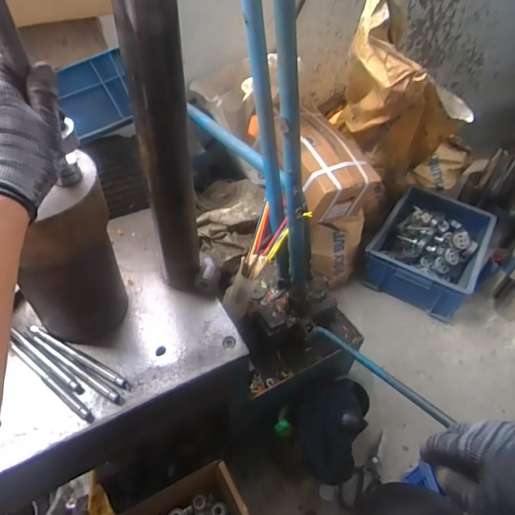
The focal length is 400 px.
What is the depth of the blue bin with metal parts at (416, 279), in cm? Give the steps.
Edge pixels: (450, 198), (404, 301)
Actual span ≈ 36.2 cm
Apparent span = sqrt((450 - 404)^2 + (301 - 198)^2) = 113 px
Distance from the camera = focal length * actual span / apparent span = 400 * 36.2 / 113 = 128.1 cm
